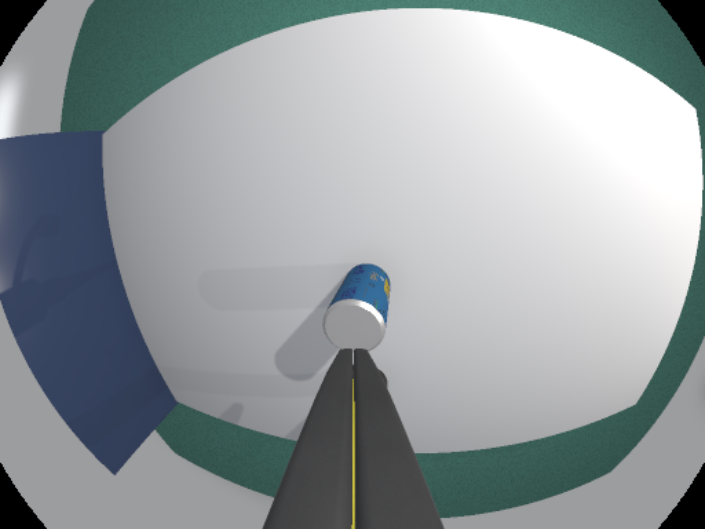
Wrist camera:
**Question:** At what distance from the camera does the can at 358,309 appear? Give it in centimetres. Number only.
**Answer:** 24.0

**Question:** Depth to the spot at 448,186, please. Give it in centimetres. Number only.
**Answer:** 30.0

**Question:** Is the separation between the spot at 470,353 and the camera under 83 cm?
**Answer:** Yes.

